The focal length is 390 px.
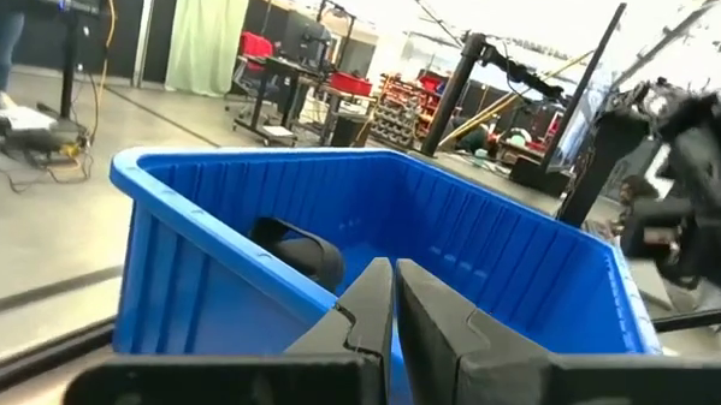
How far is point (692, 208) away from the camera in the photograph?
30.3cm

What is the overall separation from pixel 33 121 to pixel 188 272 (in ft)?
11.147

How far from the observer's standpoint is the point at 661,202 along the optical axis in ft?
1.026

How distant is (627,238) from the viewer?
34.0cm

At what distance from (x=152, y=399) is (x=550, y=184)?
4.573ft

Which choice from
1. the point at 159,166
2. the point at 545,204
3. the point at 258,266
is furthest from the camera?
the point at 545,204

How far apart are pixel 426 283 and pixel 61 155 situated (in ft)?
11.488

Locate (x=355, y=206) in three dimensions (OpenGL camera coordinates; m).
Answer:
(-0.008, -0.006, -0.667)

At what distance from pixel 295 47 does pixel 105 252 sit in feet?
11.718

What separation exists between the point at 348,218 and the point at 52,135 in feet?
10.106

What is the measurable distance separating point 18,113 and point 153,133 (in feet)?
3.894

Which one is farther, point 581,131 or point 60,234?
point 60,234

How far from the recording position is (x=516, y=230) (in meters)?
0.618

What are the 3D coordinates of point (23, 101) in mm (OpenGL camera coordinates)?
(-2871, 861, -3272)

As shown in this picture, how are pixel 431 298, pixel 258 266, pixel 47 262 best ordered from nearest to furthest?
pixel 431 298, pixel 258 266, pixel 47 262

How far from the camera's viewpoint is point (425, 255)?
70.6cm

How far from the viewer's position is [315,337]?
0.203 feet

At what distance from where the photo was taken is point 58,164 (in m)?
2.633

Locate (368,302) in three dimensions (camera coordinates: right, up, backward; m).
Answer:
(0.002, -0.019, -0.076)

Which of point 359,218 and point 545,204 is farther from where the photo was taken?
point 545,204

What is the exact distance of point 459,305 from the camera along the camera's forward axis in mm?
74

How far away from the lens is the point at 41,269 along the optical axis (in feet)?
5.444

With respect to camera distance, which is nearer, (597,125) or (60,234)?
(597,125)
